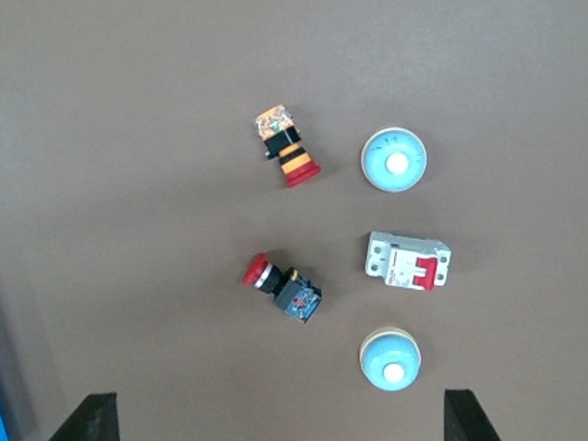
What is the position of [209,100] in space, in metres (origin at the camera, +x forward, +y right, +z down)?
(0.556, -0.085, -0.121)

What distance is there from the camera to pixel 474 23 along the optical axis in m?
0.520

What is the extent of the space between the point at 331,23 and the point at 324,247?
0.740ft

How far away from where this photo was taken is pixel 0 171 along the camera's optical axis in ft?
1.929

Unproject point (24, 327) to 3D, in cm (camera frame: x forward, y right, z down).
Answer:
(62.2, -29.6, 11.7)

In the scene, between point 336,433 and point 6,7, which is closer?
point 6,7

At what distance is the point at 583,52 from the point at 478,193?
0.169m

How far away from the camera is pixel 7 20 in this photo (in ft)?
1.820

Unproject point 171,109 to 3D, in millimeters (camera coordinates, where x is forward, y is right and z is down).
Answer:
(560, -123, -113)

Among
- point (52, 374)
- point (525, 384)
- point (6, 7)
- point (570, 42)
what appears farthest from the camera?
point (52, 374)

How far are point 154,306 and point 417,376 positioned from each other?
0.294 meters

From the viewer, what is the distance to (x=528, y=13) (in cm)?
51.4

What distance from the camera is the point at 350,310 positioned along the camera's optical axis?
591mm

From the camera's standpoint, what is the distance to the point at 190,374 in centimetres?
62.0

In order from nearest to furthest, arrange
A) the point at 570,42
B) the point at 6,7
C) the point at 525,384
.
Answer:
the point at 570,42
the point at 6,7
the point at 525,384

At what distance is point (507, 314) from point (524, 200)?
12.3cm

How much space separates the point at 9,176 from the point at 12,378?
23.0 centimetres

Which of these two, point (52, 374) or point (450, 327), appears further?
point (52, 374)

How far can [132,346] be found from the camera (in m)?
0.618

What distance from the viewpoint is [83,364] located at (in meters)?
0.626

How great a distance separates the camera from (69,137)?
575 mm

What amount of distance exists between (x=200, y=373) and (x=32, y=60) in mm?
372
